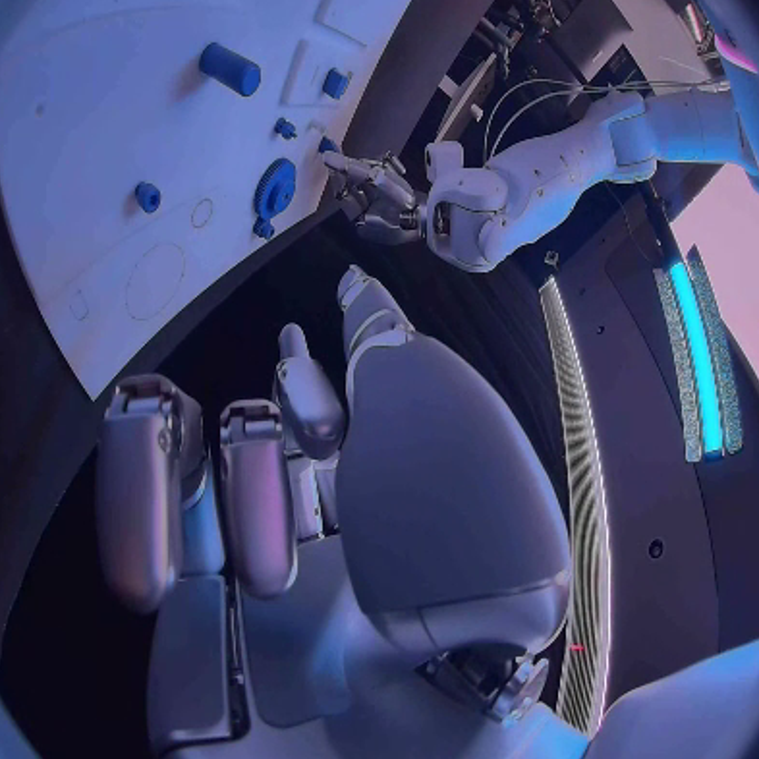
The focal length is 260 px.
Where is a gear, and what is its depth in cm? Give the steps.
Location: (273, 190)
Opposite edges: (254, 232), (288, 163)
Size in pixels = √((288 − 254)² + (232 − 163)²) = 77 px
Physical size ≈ 7.6 cm
Depth = focal length × physical size / size in pixels = 260 × 7.6 / 77 = 25.7 cm
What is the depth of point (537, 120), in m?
1.547
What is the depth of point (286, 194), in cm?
26.4
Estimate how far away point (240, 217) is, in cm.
24.0
